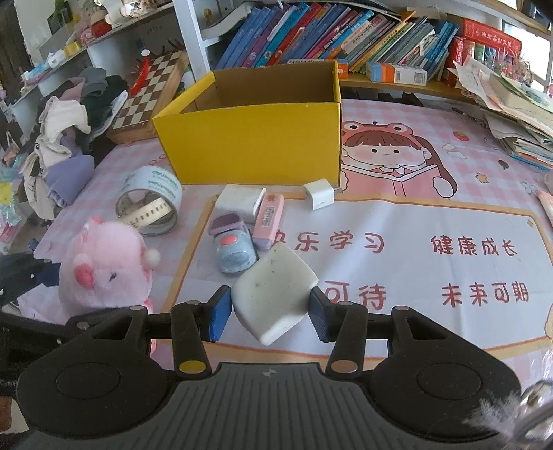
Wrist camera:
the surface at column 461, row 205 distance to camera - 10.8 inches
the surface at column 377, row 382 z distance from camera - 1.9 inches
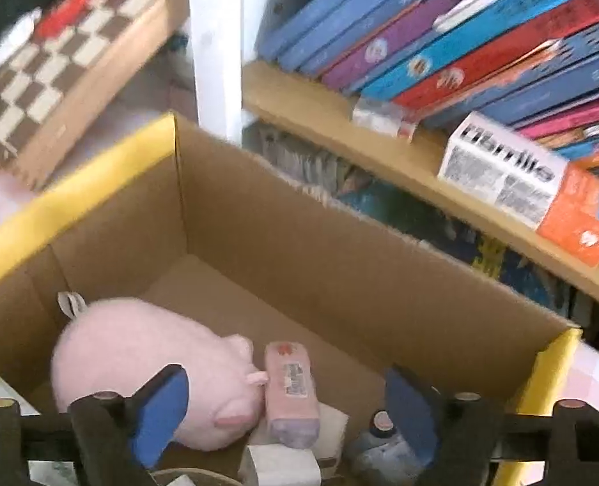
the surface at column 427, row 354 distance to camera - 9.2 inches
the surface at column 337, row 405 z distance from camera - 10.7 inches
